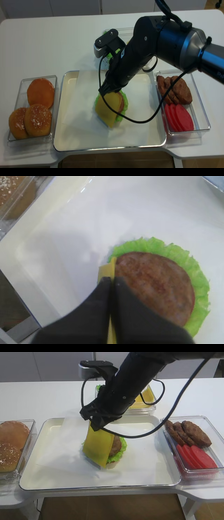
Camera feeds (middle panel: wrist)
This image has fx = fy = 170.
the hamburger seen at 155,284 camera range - 165 mm
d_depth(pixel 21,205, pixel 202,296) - 63 mm
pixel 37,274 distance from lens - 245 mm
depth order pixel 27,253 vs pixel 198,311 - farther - pixel 27,253
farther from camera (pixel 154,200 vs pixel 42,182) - pixel 42,182
